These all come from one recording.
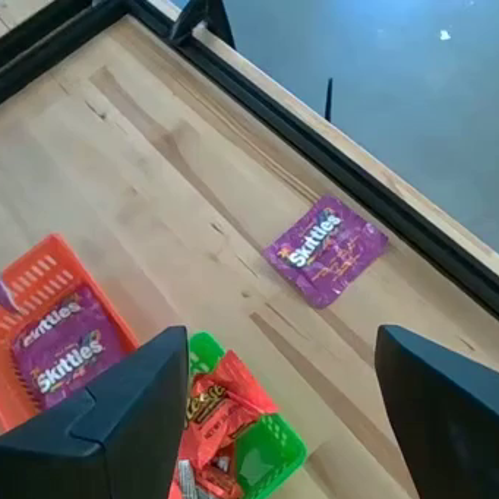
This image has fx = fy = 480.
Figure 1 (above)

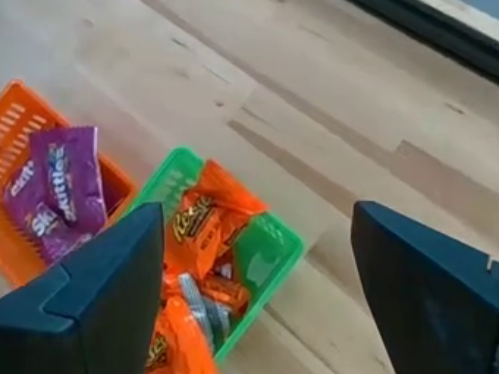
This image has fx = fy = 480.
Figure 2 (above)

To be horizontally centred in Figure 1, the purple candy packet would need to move left.
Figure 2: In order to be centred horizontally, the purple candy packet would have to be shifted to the right.
